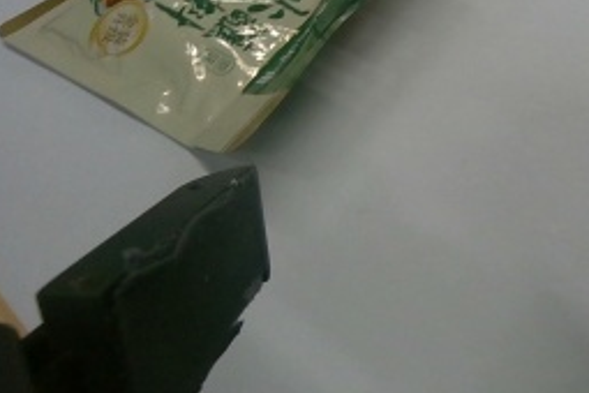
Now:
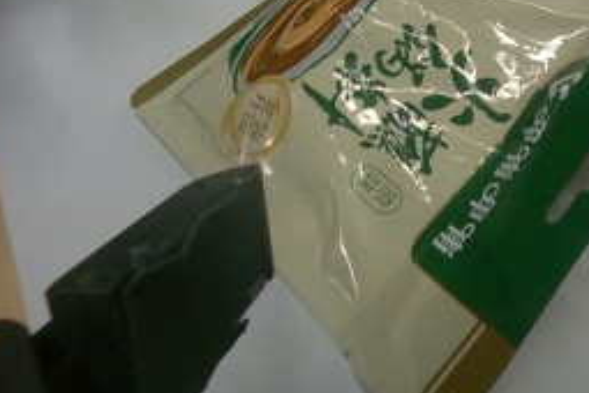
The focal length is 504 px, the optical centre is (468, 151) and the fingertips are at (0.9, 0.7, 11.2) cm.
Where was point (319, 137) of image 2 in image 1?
[171, 35]
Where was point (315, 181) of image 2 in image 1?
[169, 63]
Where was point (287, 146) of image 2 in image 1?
[146, 44]
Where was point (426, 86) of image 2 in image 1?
out of view
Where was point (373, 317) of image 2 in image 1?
[215, 125]
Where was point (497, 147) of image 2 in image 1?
[299, 28]
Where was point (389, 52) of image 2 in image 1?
out of view
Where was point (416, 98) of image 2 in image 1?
[244, 6]
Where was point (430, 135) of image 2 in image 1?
[254, 26]
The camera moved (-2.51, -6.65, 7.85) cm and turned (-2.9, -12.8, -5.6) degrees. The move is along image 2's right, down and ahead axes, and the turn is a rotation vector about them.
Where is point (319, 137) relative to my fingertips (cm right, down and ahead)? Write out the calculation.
Same point in image 1: (171, 35)
Lens distortion: small
Without the rotation = (171, 35) rotated by (2.9, 12.8, 5.6) degrees = (316, -1)
Disparity in y = -1 - 137 = -138 px
Pixels from centre = -1 - 151 = -152 px
Depth = (focal length * move down - pixels from centre * move ahead) / disparity = (504 * (-6.65) - (-152) * 7.85) / (-138) = (-3351.6 - (-1193.2)) / (-138) = -2158.4 / (-138) = 15.6 cm
Right of the camera = (x - centre x) * depth / focal length = (319 - 468) * 15.6 / 504 = -4.6 cm
Down from the camera = (y - centre y) * depth / focal length = (137 - 151) * 15.6 / 504 = -0.4 cm
Offset = (right, down, depth) - fingertips = (-4.6, -0.4, 15.6) - (0.9, 0.7, 11.2) = (-5.5, -1.1, 4.4) cm
Between the fingers? no
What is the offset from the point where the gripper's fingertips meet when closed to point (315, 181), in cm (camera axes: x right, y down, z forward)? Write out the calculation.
Same point in image 1: (169, 63)
Lens distortion: small
Without the rotation = (169, 63) rotated by (2.9, 12.8, 5.6) degrees = (313, 25)
Disparity in y = 25 - 181 = -156 px
Pixels from centre = 25 - 151 = -126 px
Depth = (focal length * move down - pixels from centre * move ahead) / disparity = (504 * (-6.65) - (-126) * 7.85) / (-156) = (-3351.6 - (-989.1)) / (-156) = -2362.5 / (-156) = 15.1 cm
Right of the camera = (x - centre x) * depth / focal length = (315 - 468) * 15.1 / 504 = -4.6 cm
Down from the camera = (y - centre y) * depth / focal length = (181 - 151) * 15.1 / 504 = 0.9 cm
Offset = (right, down, depth) - fingertips = (-4.6, 0.9, 15.1) - (0.9, 0.7, 11.2) = (-5.5, 0.2, 3.9) cm
Between the fingers? no
